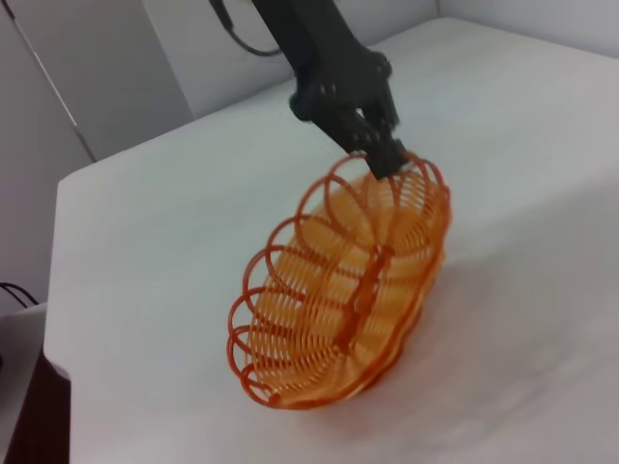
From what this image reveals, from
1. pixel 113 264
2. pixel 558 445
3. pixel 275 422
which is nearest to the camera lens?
pixel 558 445

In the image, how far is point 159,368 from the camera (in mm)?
417

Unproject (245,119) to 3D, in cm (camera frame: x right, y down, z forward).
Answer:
(-9.4, -15.2, 78.0)

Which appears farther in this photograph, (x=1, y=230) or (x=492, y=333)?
(x=1, y=230)

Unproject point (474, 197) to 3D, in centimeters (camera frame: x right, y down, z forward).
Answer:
(12.6, -2.8, 46.6)

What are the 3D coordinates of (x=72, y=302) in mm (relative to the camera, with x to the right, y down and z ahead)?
(-218, 62, 528)

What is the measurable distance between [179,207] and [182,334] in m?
0.21

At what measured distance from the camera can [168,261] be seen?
0.53 metres

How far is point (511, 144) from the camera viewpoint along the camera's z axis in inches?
20.26

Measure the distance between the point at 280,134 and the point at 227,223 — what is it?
0.18 meters

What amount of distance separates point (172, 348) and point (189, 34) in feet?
1.67

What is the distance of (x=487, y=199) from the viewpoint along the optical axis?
0.46 meters

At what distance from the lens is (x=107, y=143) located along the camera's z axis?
3.606 feet

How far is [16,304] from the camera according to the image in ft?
4.09

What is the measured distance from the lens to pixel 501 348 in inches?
13.30

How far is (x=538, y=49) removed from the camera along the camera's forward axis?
66.6 cm

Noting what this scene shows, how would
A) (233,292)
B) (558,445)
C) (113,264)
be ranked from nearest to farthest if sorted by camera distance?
(558,445), (233,292), (113,264)

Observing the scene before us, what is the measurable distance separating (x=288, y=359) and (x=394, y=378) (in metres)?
0.07

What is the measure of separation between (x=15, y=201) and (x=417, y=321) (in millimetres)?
1003

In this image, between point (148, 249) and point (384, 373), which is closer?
point (384, 373)

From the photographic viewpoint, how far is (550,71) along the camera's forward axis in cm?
61.0

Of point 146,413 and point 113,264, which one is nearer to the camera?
point 146,413

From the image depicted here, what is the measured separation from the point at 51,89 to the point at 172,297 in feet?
2.42
